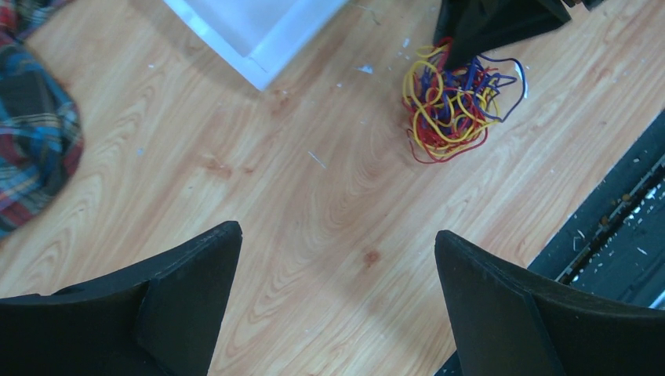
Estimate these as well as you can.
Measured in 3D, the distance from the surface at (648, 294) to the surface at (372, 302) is 242 millimeters.
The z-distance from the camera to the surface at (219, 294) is 126 millimeters.
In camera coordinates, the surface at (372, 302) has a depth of 318 millimeters.
